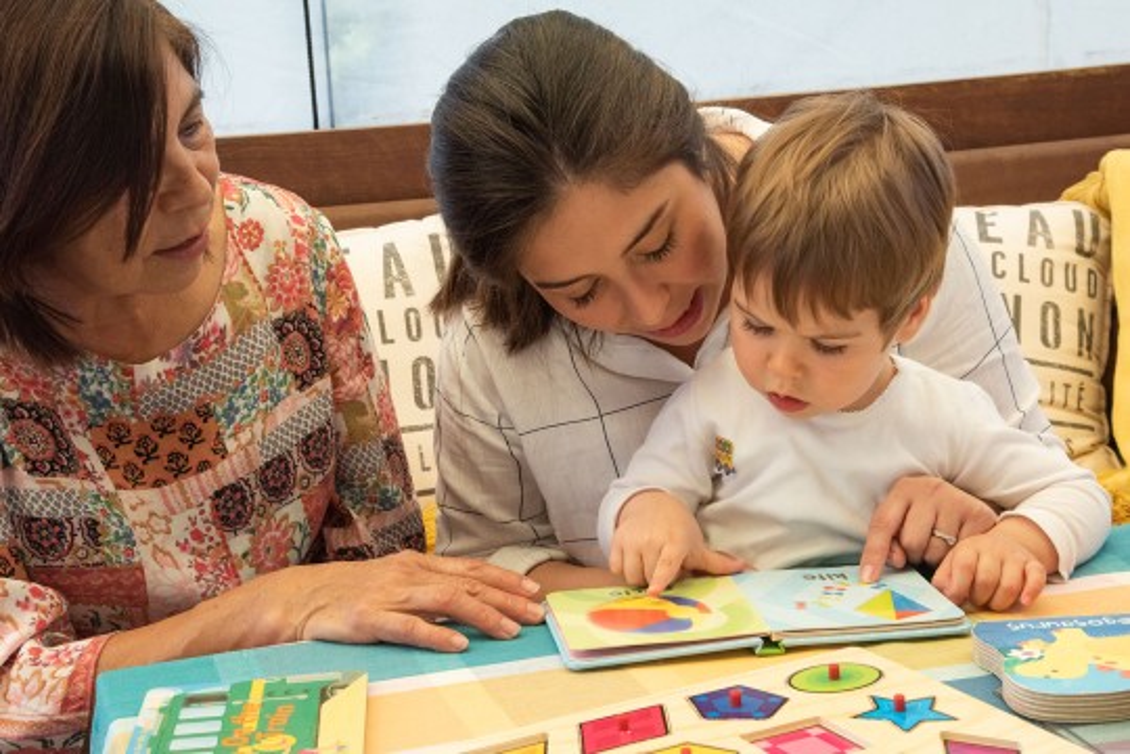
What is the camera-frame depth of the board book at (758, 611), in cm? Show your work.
Edges: (550, 632), (941, 595)
Actual size across the line of sight ≈ 31.3 cm
Size in the image = sqrt((941 - 550)^2 + (632 - 595)^2) = 393 px
Focal length ≈ 1530 px
Distance = focal length * actual size / size in the image = 1530 * 31.3 / 393 = 121.9 cm
